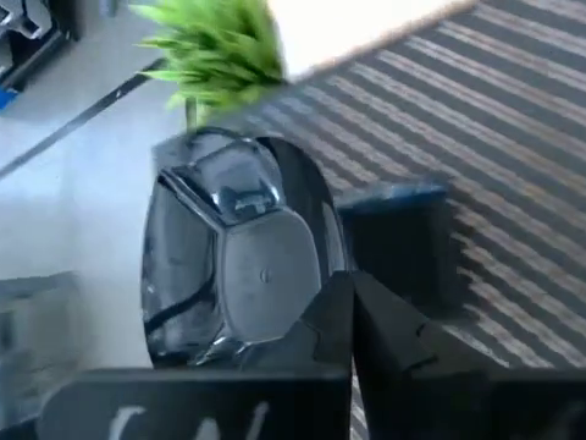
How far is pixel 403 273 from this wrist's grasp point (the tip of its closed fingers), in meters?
0.09

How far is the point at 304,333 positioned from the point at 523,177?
0.13 meters

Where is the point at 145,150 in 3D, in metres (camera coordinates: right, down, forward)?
(-0.732, -0.344, 2.021)

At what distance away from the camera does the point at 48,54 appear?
103.86 inches

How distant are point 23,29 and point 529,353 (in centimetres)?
304.9

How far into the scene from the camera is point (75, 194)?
242.8 centimetres

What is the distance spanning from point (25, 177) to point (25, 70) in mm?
721

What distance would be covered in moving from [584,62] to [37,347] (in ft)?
8.85

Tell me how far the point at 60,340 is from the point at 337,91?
2625mm

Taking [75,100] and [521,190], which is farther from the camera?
[75,100]

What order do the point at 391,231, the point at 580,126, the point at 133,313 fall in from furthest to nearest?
1. the point at 133,313
2. the point at 391,231
3. the point at 580,126

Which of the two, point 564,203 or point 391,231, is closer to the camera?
point 564,203

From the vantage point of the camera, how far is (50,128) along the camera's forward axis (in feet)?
8.76

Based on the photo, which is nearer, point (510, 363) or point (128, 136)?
point (510, 363)

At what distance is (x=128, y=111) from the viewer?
214.7 cm

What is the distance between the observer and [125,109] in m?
2.17

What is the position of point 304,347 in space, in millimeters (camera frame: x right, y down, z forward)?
(2, 21, 64)

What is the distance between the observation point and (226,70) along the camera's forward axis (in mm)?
301

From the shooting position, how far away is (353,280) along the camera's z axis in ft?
0.32

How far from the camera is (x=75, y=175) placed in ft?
8.01

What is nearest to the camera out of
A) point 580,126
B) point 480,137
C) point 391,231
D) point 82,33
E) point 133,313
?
point 580,126

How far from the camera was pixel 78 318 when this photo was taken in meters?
2.35

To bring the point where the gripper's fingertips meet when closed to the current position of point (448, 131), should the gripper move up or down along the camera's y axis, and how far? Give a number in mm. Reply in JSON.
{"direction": "up", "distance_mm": 60}

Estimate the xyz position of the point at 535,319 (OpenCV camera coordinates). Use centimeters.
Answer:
(9.7, 4.0, 15.1)

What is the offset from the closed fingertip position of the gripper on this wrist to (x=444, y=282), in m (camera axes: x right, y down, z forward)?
(0.051, 0.008, 0.065)

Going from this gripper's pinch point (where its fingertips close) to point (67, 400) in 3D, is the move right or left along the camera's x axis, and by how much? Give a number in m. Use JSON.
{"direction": "left", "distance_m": 0.037}

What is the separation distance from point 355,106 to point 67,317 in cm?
264.7
